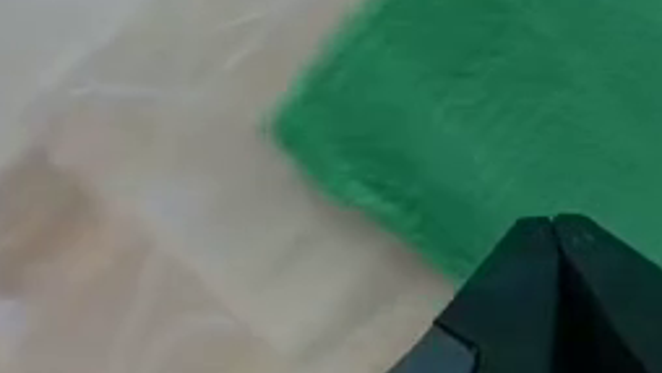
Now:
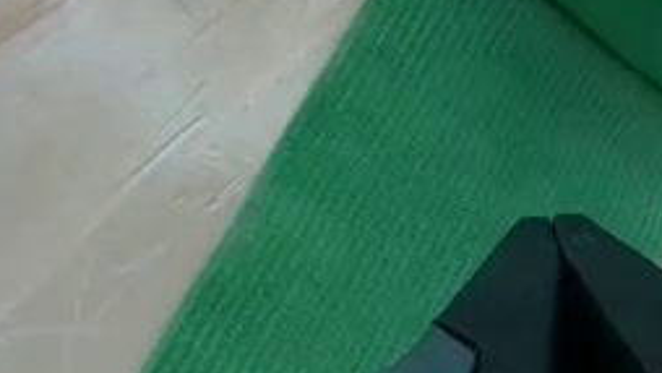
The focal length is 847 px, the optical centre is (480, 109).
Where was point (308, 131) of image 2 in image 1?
out of view
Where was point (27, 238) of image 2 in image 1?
out of view
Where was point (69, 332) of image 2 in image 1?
[176, 101]
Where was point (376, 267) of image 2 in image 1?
[655, 53]
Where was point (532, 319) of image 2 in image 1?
on the gripper
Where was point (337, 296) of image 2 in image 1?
[588, 91]
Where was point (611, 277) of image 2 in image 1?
on the gripper
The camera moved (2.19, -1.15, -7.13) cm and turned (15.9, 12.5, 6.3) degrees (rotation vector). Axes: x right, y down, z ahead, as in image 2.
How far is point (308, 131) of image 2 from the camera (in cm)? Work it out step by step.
Match in image 1: out of view, so can't triangulate
Estimated depth ≈ 18.1 cm
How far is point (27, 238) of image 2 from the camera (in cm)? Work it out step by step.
Match in image 1: out of view, so can't triangulate
Estimated depth ≈ 15.7 cm
